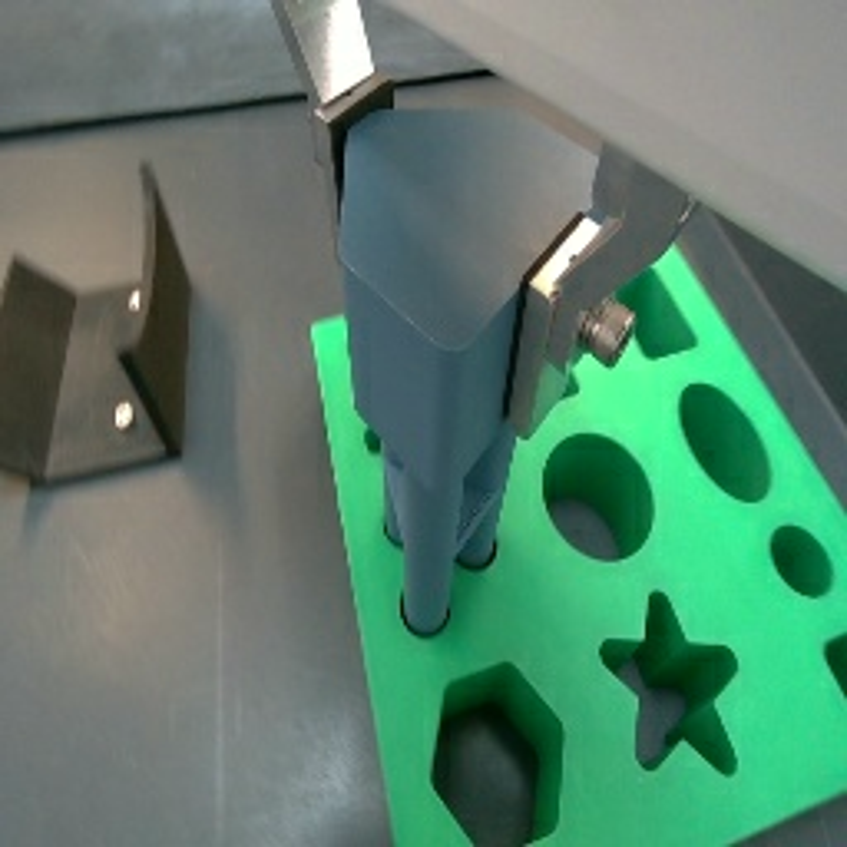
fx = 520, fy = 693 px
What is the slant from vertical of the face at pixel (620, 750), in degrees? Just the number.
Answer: 90
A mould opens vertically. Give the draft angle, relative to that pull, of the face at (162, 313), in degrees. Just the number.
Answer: 0
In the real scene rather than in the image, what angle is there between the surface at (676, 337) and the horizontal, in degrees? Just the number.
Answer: 86
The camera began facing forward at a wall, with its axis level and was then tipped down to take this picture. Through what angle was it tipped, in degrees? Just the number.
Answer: 55
